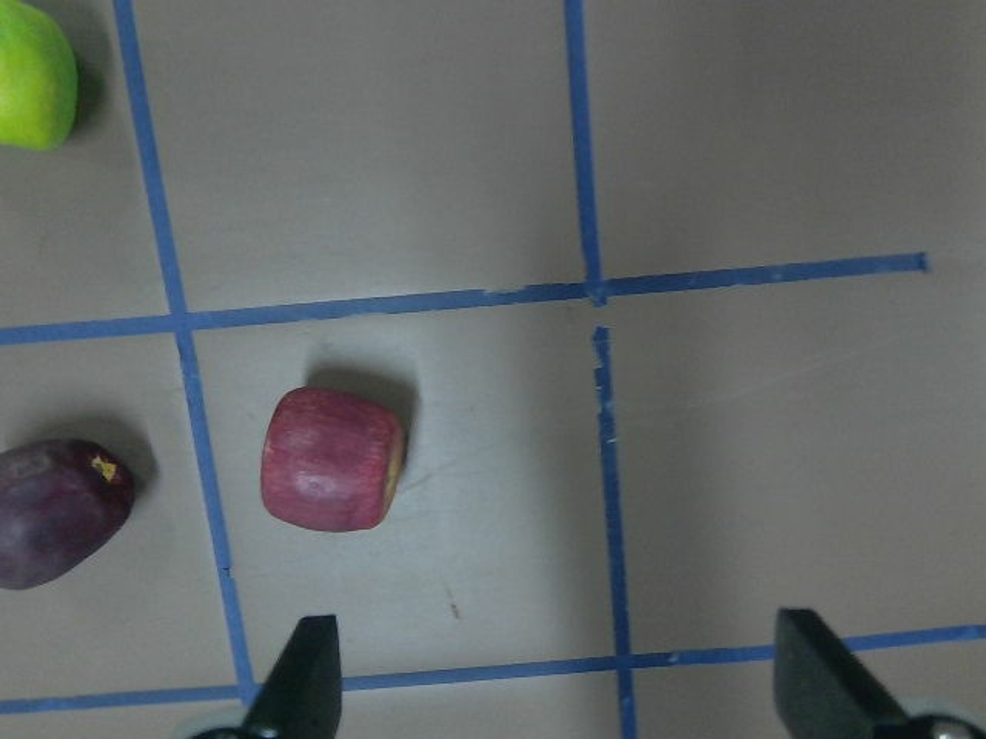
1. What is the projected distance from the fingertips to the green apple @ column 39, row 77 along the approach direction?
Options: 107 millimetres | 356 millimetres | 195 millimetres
195 millimetres
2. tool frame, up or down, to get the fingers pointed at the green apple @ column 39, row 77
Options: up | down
up
